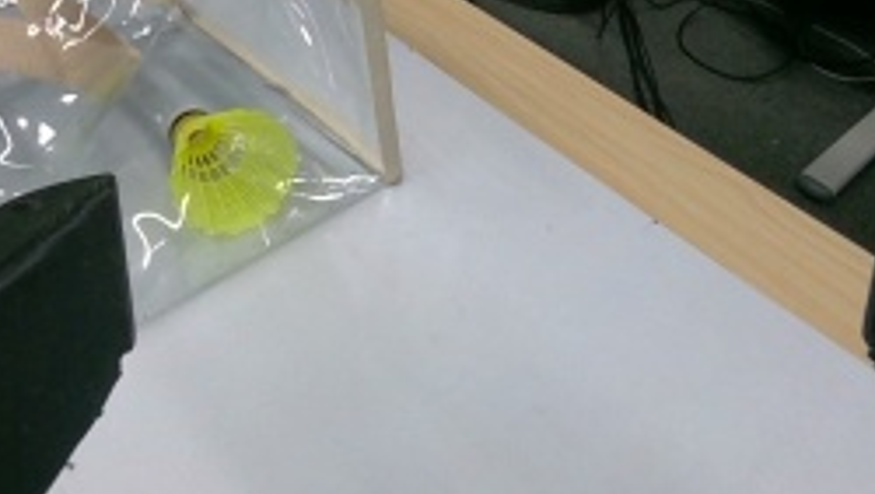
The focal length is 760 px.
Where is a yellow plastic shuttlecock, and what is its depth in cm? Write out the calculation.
Pixel: (236, 152)
Endpoints: (236, 110), (236, 232)
Apparent size = 232 - 110 = 122 px
Actual size: about 6.3 cm
Depth = focal length * actual size / apparent size = 760 * 6.3 / 122 = 39.2 cm
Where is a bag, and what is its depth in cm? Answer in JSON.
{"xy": [138, 40], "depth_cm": 38.0}
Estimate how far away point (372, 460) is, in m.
0.305
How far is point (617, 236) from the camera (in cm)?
40.3
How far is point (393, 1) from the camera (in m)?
0.592
